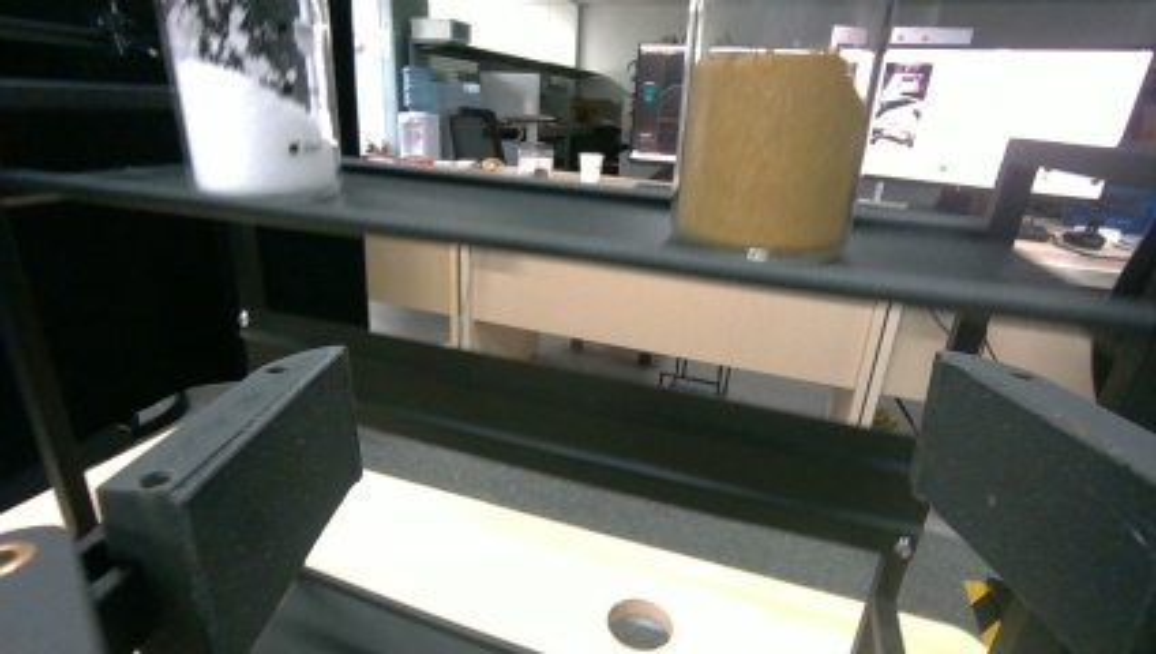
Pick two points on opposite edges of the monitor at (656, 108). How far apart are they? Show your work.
Real span ≈ 37.0 cm
Edges: (653, 162), (661, 45)
Span in the image = √((661 − 653)² + (162 − 45)²) = 117 px
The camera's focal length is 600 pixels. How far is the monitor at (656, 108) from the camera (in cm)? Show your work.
Depth = focal length × real span / span in the image = 600 × 37.0 / 117 = 189.7 cm
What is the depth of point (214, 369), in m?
1.668
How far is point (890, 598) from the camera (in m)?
0.256
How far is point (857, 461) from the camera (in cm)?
24.1
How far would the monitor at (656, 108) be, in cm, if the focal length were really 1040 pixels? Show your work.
Depth = focal length × real span / span in the image = 1040 × 37.0 / 117 = 328.9 cm
